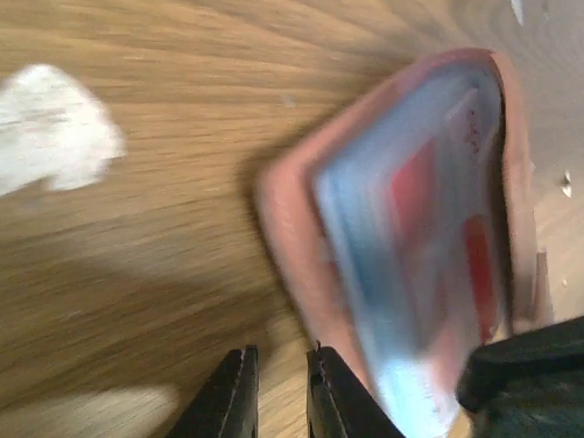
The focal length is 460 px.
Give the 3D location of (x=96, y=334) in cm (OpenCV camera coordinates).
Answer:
(-3.2, 1.9, 7.4)

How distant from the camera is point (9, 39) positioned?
6.1 cm

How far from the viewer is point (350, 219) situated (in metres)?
0.10

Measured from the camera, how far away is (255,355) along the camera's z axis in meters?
0.10

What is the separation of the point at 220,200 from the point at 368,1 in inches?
2.59

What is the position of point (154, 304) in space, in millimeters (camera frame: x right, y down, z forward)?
(-25, 15, 81)

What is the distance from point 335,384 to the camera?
2.95 inches

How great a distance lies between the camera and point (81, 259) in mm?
71

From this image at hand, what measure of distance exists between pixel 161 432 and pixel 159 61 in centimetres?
6.8

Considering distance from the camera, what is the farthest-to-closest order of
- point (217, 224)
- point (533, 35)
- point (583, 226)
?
point (583, 226) > point (533, 35) > point (217, 224)

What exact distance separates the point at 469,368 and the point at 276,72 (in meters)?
0.07

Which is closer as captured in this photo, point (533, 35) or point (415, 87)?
point (415, 87)

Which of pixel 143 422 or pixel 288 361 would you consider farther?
pixel 288 361

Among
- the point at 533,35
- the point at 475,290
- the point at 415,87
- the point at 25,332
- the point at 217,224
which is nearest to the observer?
the point at 25,332

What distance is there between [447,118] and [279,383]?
7.6 centimetres

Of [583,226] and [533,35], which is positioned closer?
[533,35]

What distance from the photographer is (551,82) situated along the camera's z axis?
0.715 ft

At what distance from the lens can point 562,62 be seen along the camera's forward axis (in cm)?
22.6

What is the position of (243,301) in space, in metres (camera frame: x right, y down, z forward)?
(-0.010, 0.017, 0.096)

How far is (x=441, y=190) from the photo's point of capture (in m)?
0.12

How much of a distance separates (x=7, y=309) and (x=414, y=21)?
122 millimetres

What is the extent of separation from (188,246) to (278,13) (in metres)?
0.05

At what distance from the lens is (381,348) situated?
11.1cm
